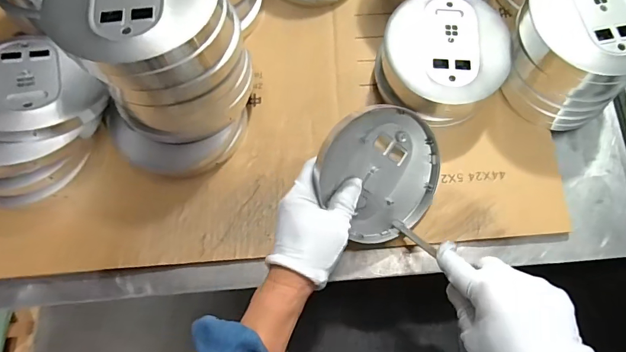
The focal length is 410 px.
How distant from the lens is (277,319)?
1.137ft

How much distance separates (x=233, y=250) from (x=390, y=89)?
9.45 inches

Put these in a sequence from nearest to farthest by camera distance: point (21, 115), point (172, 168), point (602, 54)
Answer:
point (602, 54), point (21, 115), point (172, 168)

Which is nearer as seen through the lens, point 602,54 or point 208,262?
point 602,54

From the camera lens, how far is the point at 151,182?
1.544ft

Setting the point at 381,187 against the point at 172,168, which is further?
the point at 172,168

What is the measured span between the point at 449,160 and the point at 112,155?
36.6 cm

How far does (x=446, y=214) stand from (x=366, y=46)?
0.739 feet

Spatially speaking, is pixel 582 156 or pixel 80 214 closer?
pixel 582 156

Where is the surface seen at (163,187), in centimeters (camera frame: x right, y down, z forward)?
(-15.5, 1.2, 47.0)

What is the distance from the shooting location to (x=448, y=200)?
0.432 metres

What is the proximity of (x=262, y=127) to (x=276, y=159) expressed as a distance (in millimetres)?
41

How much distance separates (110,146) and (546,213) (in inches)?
18.60

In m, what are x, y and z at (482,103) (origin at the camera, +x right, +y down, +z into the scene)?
(0.197, -0.084, 0.448)

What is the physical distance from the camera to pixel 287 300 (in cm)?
35.0

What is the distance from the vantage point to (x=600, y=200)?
0.414m

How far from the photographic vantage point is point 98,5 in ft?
1.142

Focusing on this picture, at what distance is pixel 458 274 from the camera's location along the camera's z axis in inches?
12.95

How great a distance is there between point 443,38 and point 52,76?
38.4cm

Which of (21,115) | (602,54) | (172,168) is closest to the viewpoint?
(602,54)

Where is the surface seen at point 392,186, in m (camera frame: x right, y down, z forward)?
(0.083, 0.011, 0.415)

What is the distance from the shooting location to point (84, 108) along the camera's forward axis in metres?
0.433

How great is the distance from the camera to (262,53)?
1.641ft
